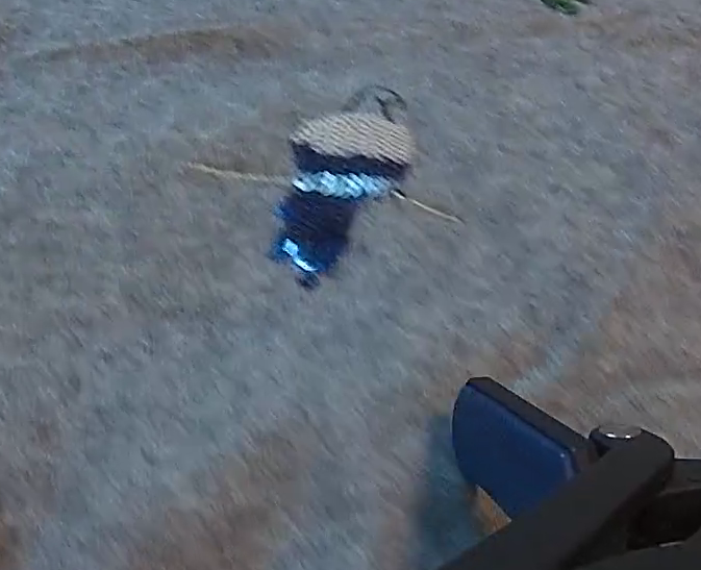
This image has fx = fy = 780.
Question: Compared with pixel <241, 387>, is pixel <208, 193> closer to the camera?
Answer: no

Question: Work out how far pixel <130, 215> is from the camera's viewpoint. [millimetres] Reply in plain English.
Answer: 202 mm.

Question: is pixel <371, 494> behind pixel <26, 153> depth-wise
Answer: no

